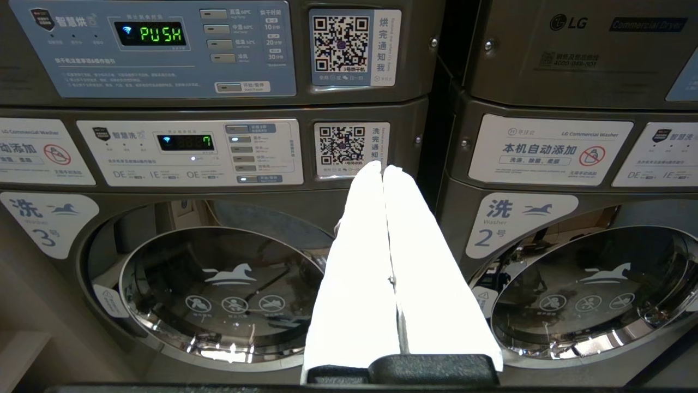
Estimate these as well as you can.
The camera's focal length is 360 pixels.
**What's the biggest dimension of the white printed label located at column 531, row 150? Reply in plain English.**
It measures roughly 7.6 in.

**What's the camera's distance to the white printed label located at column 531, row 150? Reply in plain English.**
Looks like 19.4 in.

